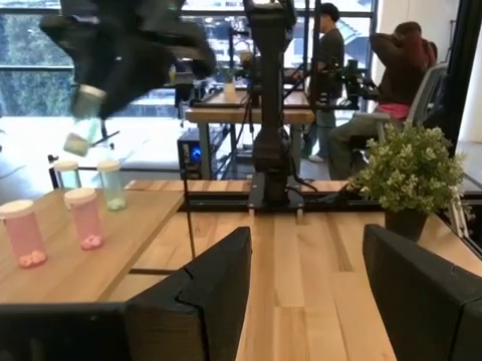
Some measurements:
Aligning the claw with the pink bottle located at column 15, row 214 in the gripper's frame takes 24.3 cm to the left and 6.8 cm down.
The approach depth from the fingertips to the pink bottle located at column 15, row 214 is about 16.2 cm.
